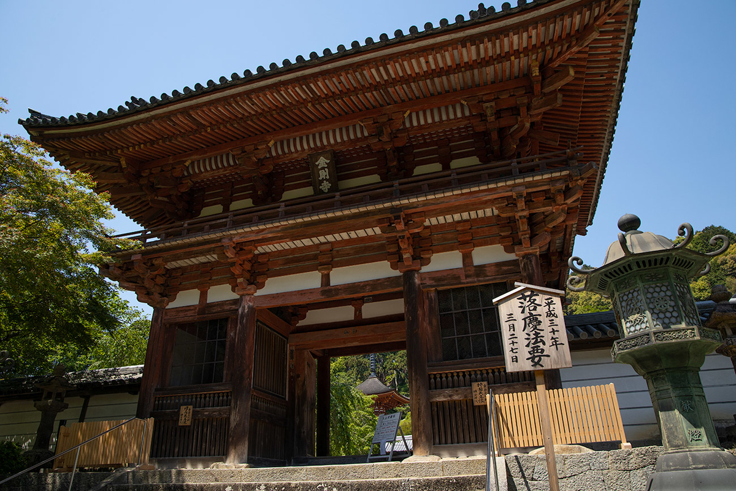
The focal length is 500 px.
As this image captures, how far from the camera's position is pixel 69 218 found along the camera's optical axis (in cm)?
816

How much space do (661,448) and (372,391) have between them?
22.7 m

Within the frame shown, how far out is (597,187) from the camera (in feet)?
35.3

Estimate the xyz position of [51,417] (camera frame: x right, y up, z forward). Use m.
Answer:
(-6.90, -3.74, 10.83)

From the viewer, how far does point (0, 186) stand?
8.03 m

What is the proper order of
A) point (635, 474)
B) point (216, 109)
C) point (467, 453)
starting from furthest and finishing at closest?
point (216, 109) > point (467, 453) > point (635, 474)

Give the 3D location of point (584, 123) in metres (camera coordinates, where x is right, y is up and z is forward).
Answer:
(4.06, 2.28, 9.29)

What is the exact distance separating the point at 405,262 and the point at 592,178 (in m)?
4.46

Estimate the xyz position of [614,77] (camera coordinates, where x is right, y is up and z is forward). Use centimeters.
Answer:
(414, 282, 832)

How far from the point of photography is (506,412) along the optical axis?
6672mm

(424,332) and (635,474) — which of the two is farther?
(424,332)

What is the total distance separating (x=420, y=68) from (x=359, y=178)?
2722 mm

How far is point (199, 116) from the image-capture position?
9.27 meters

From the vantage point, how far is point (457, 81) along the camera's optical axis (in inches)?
338

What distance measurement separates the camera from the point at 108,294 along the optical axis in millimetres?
10016

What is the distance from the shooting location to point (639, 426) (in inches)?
332

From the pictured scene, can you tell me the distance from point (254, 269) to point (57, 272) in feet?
10.9

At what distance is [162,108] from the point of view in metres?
9.06

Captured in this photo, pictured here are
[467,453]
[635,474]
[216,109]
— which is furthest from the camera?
[216,109]

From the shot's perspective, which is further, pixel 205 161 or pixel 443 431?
pixel 205 161

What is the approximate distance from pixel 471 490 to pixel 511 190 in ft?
14.8

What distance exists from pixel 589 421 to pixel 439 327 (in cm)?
288

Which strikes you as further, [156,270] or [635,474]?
[156,270]
